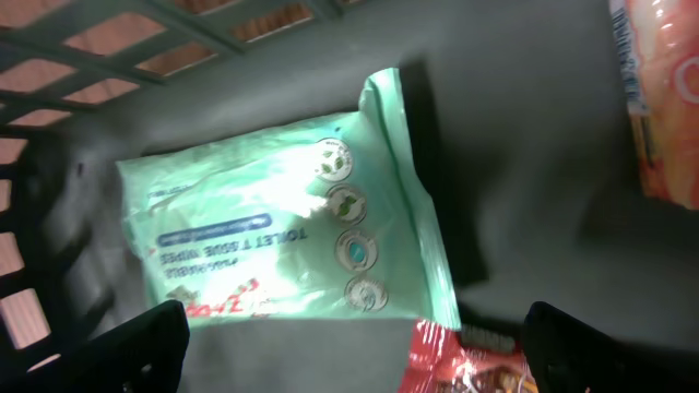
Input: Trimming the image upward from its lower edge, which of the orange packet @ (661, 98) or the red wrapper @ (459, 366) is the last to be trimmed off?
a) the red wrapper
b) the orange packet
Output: b
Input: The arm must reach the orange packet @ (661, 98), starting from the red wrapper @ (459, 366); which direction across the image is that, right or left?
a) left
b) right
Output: b
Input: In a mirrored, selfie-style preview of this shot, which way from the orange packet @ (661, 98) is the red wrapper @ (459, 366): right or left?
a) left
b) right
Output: b
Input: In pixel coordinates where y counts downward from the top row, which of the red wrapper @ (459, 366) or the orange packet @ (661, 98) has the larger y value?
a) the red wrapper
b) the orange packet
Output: a
